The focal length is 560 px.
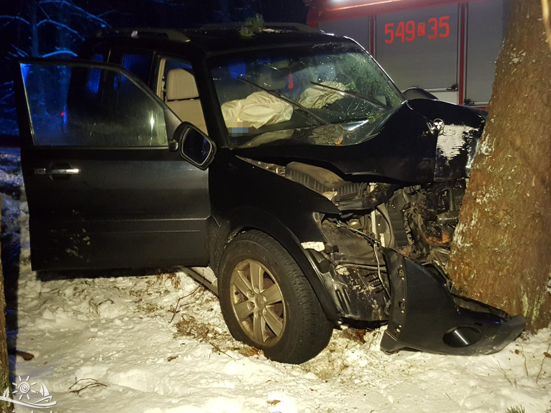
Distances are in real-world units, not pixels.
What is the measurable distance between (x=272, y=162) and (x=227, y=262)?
0.78 meters

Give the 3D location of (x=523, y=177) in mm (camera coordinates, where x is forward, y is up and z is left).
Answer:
(3522, 184, -1568)

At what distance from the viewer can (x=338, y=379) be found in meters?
3.45

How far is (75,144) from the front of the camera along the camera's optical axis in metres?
4.26

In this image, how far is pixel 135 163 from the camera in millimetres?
4082

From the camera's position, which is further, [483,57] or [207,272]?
[483,57]

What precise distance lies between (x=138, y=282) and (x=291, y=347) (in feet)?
7.49

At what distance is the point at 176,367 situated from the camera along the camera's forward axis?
3.64 m

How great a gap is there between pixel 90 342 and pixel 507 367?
2845 millimetres

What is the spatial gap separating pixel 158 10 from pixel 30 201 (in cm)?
3065

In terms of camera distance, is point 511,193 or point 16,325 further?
point 16,325

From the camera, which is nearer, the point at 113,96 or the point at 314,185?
the point at 314,185

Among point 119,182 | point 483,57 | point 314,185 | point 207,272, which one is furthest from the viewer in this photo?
point 483,57

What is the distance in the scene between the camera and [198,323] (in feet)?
14.2

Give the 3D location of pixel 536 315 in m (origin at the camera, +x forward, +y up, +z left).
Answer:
(3.78, -0.74, -1.76)

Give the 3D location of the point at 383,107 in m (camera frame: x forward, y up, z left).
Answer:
(4.69, 0.84, -0.91)

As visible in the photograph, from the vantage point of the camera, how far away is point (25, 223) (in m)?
7.14

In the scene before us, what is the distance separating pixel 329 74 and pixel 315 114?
63 centimetres

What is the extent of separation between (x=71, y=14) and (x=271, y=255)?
97.5 feet

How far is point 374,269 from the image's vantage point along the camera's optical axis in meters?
3.37

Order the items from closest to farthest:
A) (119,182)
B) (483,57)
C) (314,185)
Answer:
(314,185), (119,182), (483,57)

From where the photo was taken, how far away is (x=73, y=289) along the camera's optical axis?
5112 mm

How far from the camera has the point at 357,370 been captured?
3527mm
